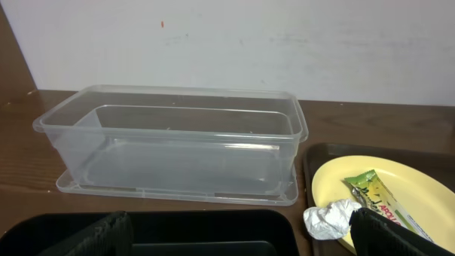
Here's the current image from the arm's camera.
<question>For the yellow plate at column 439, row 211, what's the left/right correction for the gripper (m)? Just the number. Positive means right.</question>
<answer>0.249</answer>
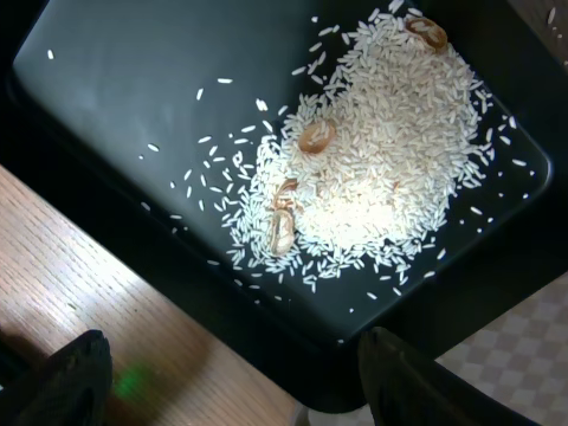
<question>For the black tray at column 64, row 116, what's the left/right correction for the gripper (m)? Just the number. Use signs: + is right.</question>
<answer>-0.089</answer>
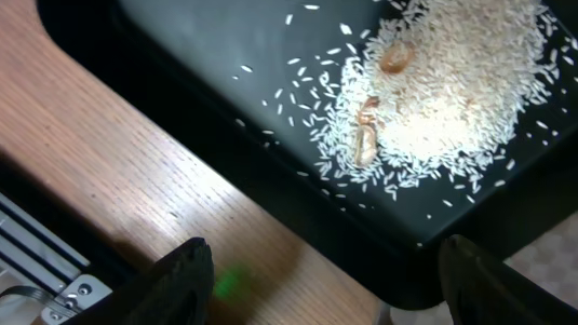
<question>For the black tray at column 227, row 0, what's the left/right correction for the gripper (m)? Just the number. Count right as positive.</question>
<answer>-0.052</answer>
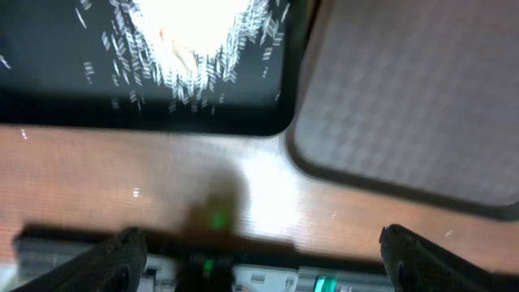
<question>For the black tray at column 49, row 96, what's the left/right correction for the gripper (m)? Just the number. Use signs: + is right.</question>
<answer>-0.187</answer>
